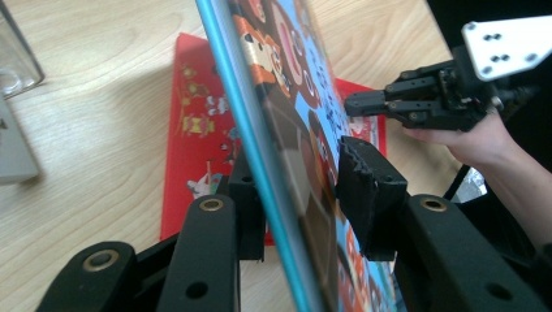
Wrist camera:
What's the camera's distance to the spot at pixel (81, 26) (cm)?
20.7
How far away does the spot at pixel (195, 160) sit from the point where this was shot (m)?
0.226
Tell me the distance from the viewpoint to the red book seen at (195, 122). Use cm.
23.0
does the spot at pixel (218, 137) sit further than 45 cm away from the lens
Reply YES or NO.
NO.
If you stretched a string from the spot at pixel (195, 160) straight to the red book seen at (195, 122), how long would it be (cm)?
3.1
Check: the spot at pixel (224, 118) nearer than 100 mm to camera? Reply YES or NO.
NO.
